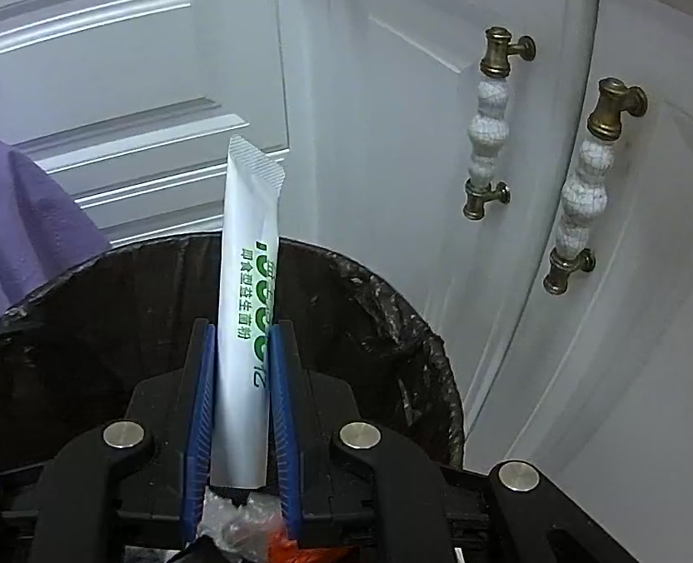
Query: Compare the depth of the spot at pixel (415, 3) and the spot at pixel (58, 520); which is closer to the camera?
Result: spot at pixel (58, 520)
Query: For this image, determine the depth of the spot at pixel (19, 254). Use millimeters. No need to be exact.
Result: 411
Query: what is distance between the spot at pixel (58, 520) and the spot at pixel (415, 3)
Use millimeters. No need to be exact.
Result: 370
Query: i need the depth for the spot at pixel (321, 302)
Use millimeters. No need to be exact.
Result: 321
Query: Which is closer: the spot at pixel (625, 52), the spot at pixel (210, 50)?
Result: spot at pixel (625, 52)
